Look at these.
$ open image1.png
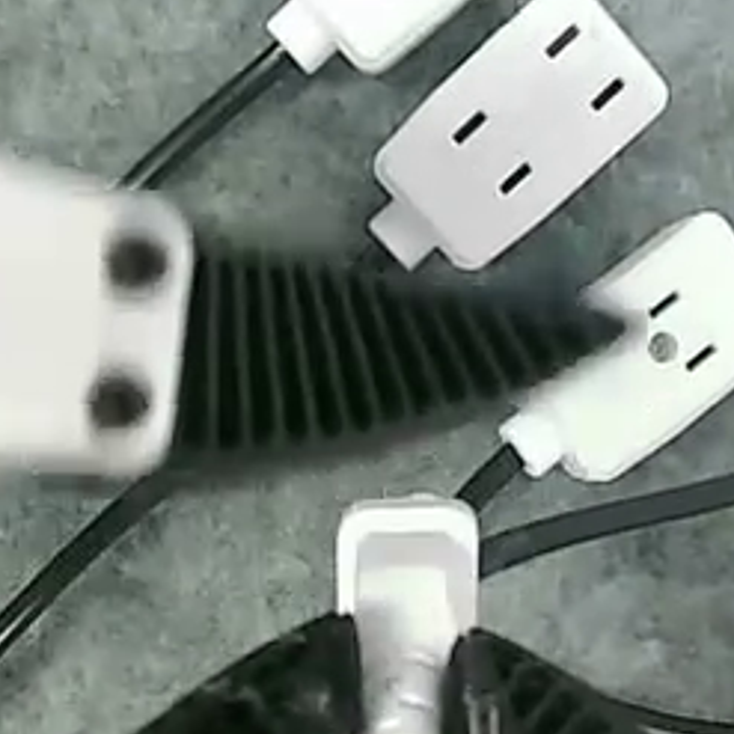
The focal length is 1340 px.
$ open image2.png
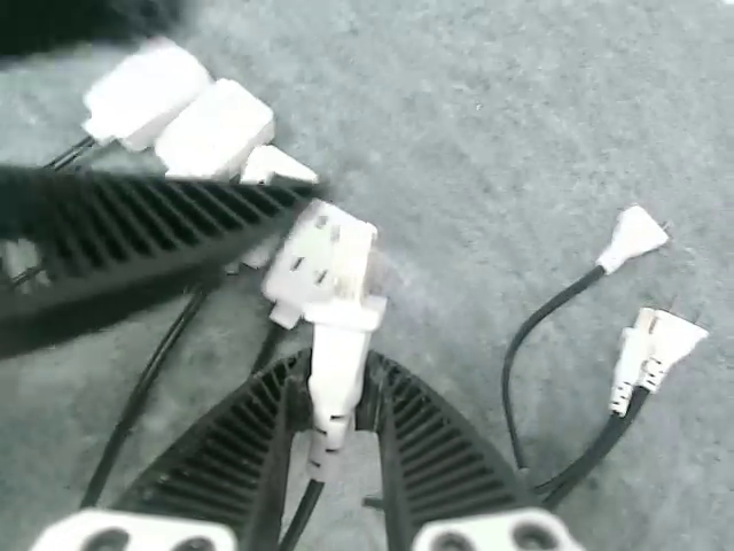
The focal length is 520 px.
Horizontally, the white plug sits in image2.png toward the left.
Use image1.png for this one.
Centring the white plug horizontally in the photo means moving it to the left.
